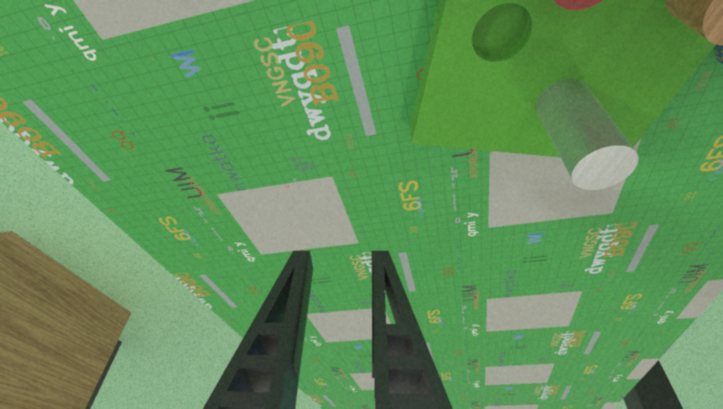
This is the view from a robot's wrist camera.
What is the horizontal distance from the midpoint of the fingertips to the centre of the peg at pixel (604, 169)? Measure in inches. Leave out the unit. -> 4.1
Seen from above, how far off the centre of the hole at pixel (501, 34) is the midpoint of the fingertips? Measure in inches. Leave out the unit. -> 2.9
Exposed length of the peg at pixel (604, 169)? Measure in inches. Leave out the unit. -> 2.0
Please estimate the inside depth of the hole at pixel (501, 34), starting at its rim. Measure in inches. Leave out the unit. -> 0.3
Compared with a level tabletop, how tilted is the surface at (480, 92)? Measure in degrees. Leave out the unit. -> 0
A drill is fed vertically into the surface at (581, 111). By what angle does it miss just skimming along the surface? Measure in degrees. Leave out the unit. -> 0
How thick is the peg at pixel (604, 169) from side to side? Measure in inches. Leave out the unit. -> 0.9
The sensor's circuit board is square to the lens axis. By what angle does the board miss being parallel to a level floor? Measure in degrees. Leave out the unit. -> 47
